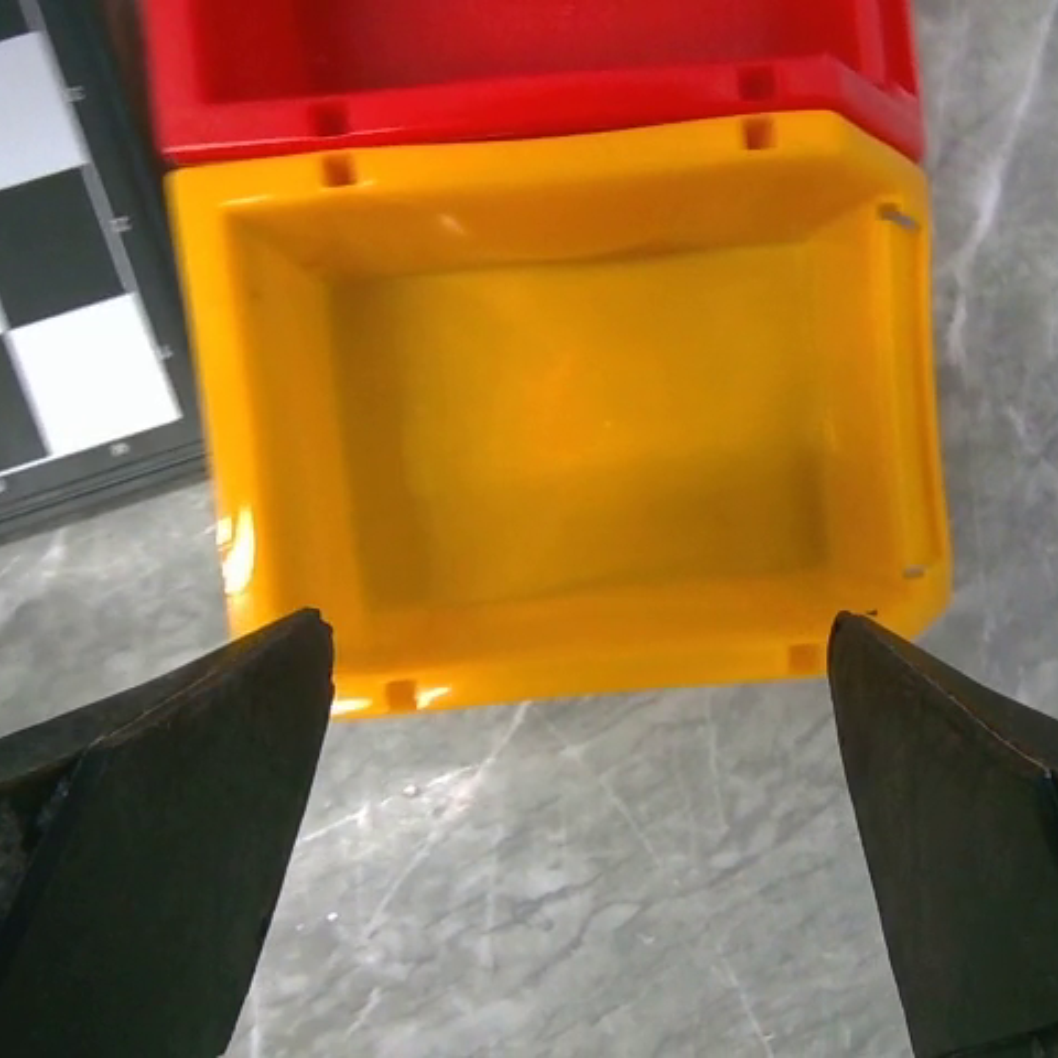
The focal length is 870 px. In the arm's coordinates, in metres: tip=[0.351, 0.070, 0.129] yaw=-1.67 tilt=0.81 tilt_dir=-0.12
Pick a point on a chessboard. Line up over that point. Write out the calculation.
Chessboard: pixel (42, 391)
Spot straight below the gripper: (589, 562)
Offset right in the image ≈ -0.150 m
Offset up in the image ≈ 0.049 m
Image right, in the arm's axes = (cos(yaw), sin(yaw)) = (cos(-1.67), sin(-1.67)) = (-0.099, -0.995)
Image up, in the arm's axes = (-sin(yaw), cos(yaw)) = (0.995, -0.099)
Move = offset right · image right + offset up · image up = -0.150 · (-0.099, -0.995) + 0.049 · (0.995, -0.099) = (0.064, 0.144) m
Target = tip + move = (0.351, 0.070) + (0.064, 0.144) = (0.415, 0.214) m
Distance to move = √(0.064² + 0.144²) = 0.158 m
Already lined up (within 0.02 m)? 0.158 ≥ 0.02, so no
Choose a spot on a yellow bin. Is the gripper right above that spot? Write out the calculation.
Yellow bin: pixel (571, 413)
Spot straight below the gripper: (589, 562)
Offset right in the image ≈ -0.005 m
Offset up in the image ≈ 0.045 m
Image right, in the arm's axes = (cos(yaw), sin(yaw)) = (cos(-1.67), sin(-1.67)) = (-0.099, -0.995)
Image up, in the arm's axes = (-sin(yaw), cos(yaw)) = (0.995, -0.099)
Move = offset right · image right + offset up · image up = -0.005 · (-0.099, -0.995) + 0.045 · (0.995, -0.099) = (0.045, 0.001) m
Target = tip + move = (0.351, 0.070) + (0.045, 0.001) = (0.396, 0.071) m
Distance to move = √(0.045² + 0.001²) = 0.045 m
Lined up (within 0.02 m)? 0.045 ≥ 0.02, so no
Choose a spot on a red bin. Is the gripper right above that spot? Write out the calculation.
Red bin: pixel (256, 78)
Spot straight below the gripper: (589, 562)
Offset right in the image ≈ -0.078 m
Offset up in the image ≈ 0.121 m
Image right, in the arm's axes = (cos(yaw), sin(yaw)) = (cos(-1.67), sin(-1.67)) = (-0.099, -0.995)
Image up, in the arm's axes = (-sin(yaw), cos(yaw)) = (0.995, -0.099)
Move = offset right · image right + offset up · image up = -0.078 · (-0.099, -0.995) + 0.121 · (0.995, -0.099) = (0.128, 0.066) m
Target = tip + move = (0.351, 0.070) + (0.128, 0.066) = (0.479, 0.136) m
Distance to move = √(0.128² + 0.066²) = 0.144 m
Lined up (within 0.02 m)? 0.144 ≥ 0.02, so no
